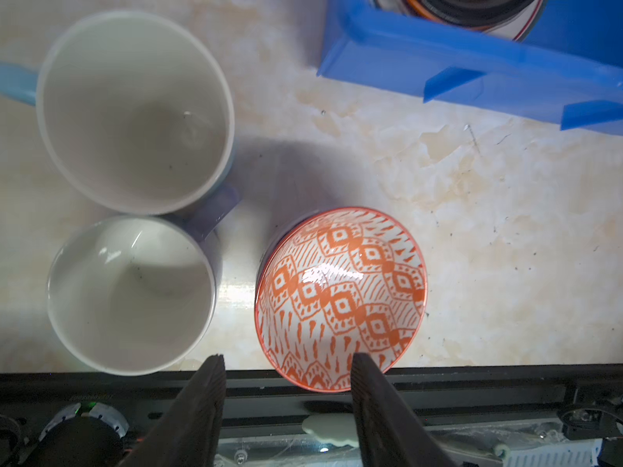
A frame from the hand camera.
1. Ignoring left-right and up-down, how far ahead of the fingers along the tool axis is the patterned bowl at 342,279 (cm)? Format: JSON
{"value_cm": 11.2}
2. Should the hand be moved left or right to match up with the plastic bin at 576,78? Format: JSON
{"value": "right"}
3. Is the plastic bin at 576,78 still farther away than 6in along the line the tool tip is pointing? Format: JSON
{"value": false}
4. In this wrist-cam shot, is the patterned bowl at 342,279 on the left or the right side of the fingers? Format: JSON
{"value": "right"}
